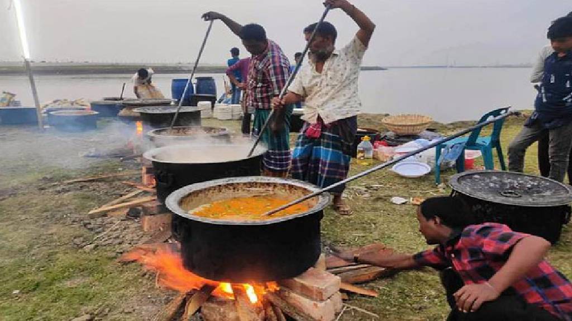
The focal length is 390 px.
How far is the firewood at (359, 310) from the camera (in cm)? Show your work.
Opposite edges: (343, 307), (379, 315)
True size ≈ 26.7 cm
Size in pixels = √((379 − 343)² + (315 − 307)²) = 37 px
Distance = focal length × true size ÷ size in pixels = 390 × 26.7 ÷ 37 = 281.4 cm
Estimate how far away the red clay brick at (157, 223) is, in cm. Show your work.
Opposite edges: (141, 224), (171, 220)
True size ≈ 33.1 cm
Size in pixels = √((171 − 141)² + (224 − 220)²) = 30 px
Distance = focal length × true size ÷ size in pixels = 390 × 33.1 ÷ 30 = 430.3 cm
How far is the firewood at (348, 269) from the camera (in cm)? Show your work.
Opposite edges: (330, 272), (370, 265)
True size ≈ 34.1 cm
Size in pixels = √((370 − 330)² + (272 − 265)²) = 41 px
Distance = focal length × true size ÷ size in pixels = 390 × 34.1 ÷ 41 = 324.4 cm
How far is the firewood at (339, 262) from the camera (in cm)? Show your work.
Opposite edges: (324, 264), (352, 259)
True size ≈ 23.8 cm
Size in pixels = √((352 − 324)² + (264 − 259)²) = 28 px
Distance = focal length × true size ÷ size in pixels = 390 × 23.8 ÷ 28 = 331.5 cm
